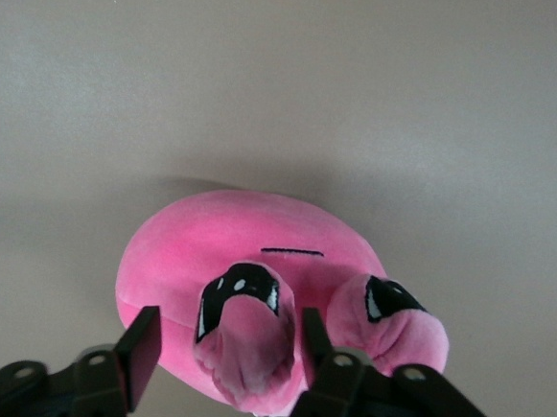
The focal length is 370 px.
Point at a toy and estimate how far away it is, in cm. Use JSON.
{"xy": [194, 267], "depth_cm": 20.2}
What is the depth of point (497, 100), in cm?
33.1
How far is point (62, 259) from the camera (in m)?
0.299
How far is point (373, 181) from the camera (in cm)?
32.7
